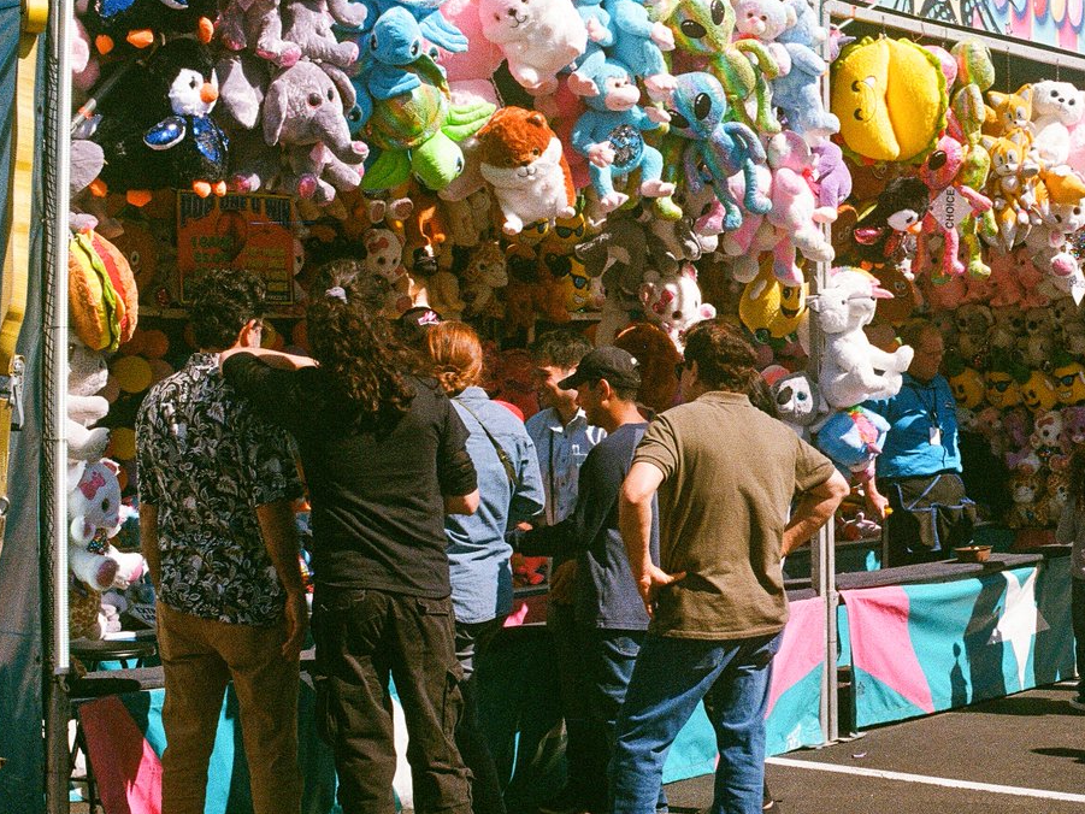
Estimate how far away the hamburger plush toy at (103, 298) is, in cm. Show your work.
Opposite edges: (95, 230), (95, 351)
Actual span ≈ 38.7 cm
Span in the image = 351 - 230 = 121 px
Focal length ≈ 1530 px
Distance from the camera = focal length * actual span / span in the image = 1530 * 38.7 / 121 = 489.3 cm
